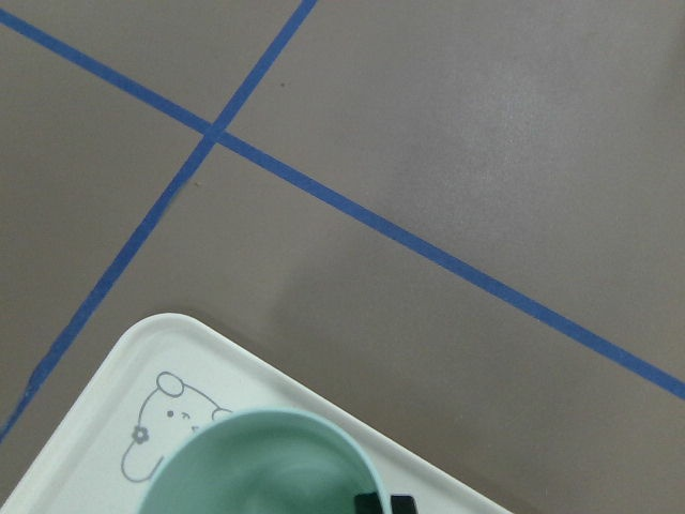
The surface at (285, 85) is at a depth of 34.5 centimetres.
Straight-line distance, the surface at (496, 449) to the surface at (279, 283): 16.5 centimetres.
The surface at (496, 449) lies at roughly 29.5 centimetres from the camera.
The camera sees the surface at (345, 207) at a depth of 32.5 centimetres.
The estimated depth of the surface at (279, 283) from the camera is 31.4 centimetres.
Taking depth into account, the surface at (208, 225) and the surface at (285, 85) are 11.3 centimetres apart.
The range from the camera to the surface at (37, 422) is 29.3 centimetres.
